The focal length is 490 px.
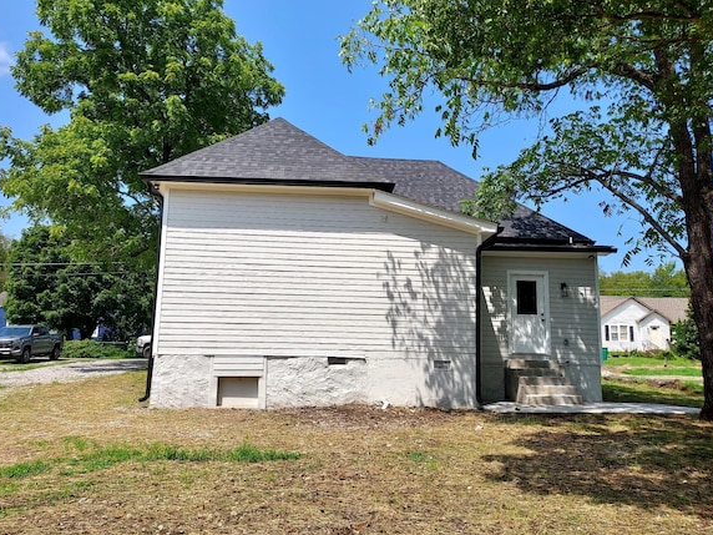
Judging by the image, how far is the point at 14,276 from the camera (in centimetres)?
3149

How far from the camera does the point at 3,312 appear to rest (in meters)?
43.1

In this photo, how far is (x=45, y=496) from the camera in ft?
13.6

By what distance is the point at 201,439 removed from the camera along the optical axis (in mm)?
6481

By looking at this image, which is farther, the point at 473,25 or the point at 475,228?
the point at 475,228

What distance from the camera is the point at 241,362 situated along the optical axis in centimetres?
904

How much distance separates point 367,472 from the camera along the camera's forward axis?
16.5 ft

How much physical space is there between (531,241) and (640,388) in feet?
24.8

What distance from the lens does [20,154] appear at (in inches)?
612

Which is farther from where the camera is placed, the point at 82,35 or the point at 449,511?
the point at 82,35

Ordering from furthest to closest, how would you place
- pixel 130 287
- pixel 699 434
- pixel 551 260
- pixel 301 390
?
pixel 130 287 > pixel 551 260 > pixel 301 390 > pixel 699 434

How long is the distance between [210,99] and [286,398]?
11499 mm

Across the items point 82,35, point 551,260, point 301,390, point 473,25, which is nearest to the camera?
point 473,25

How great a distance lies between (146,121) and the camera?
1519cm

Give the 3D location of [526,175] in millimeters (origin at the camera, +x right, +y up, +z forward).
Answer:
(3392, 1832, 9670)

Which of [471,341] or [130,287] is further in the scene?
[130,287]

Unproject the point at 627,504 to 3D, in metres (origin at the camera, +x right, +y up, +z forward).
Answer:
(2.36, -2.06, 4.14)

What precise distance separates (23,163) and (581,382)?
56.8 ft

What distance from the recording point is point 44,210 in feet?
49.5

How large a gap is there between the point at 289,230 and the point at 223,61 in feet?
34.2

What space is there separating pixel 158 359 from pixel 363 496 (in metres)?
5.94

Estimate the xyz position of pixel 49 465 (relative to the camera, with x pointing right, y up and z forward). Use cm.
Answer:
(-323, -209, 514)

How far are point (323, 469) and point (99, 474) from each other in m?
2.23
